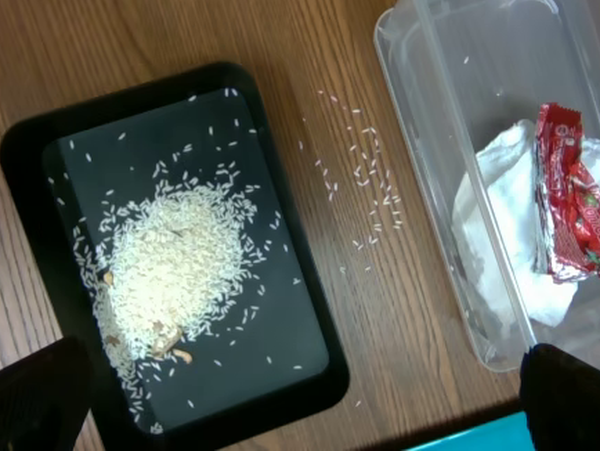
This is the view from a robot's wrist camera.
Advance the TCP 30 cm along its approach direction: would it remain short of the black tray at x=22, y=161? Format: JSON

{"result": false}

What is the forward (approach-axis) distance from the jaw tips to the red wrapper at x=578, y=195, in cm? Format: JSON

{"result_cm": 23.1}

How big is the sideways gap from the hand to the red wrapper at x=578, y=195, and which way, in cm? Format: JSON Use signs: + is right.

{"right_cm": 20.0}

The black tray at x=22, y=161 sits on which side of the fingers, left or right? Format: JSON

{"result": "left"}

